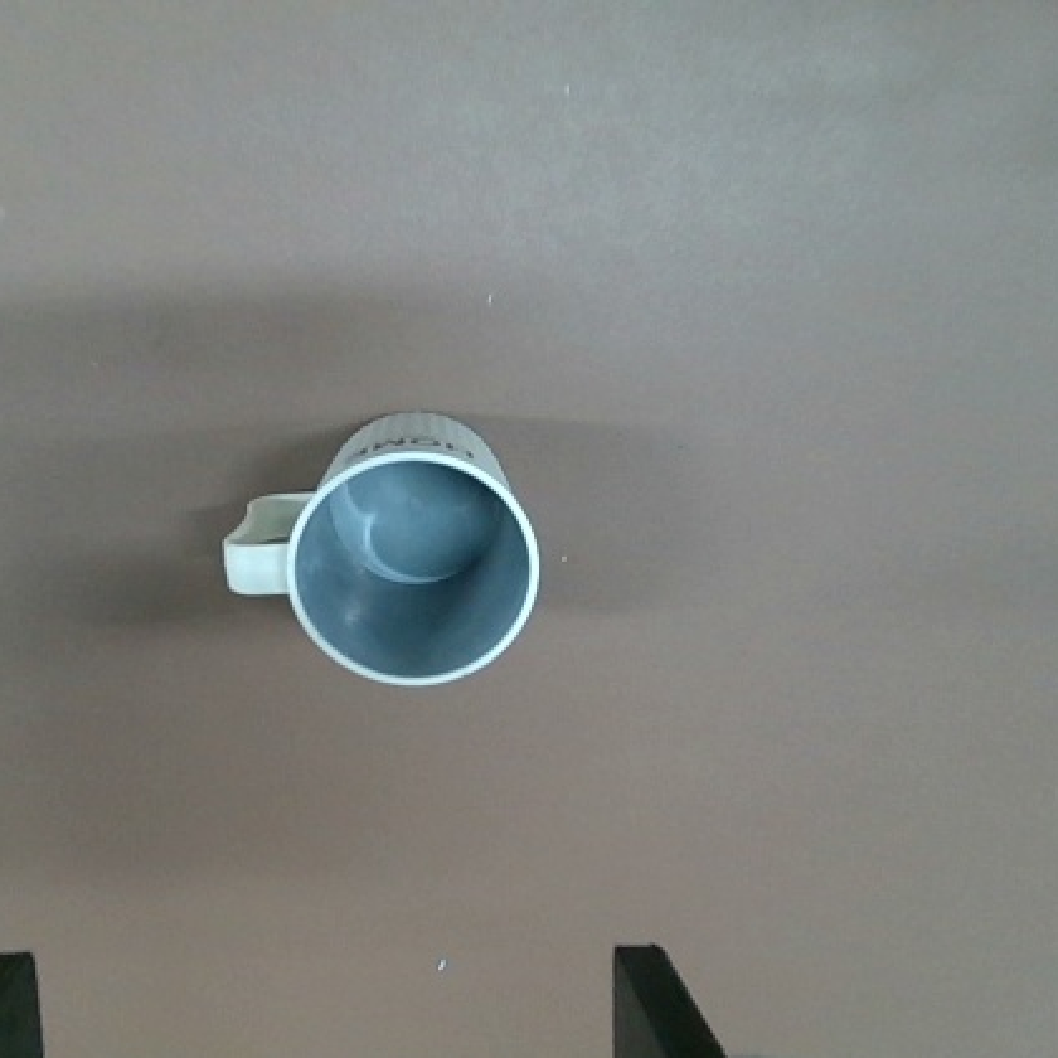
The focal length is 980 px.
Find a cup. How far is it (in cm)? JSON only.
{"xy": [406, 560], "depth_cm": 41.9}
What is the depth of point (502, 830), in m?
0.467
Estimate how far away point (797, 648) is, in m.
0.428
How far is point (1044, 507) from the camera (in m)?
0.401
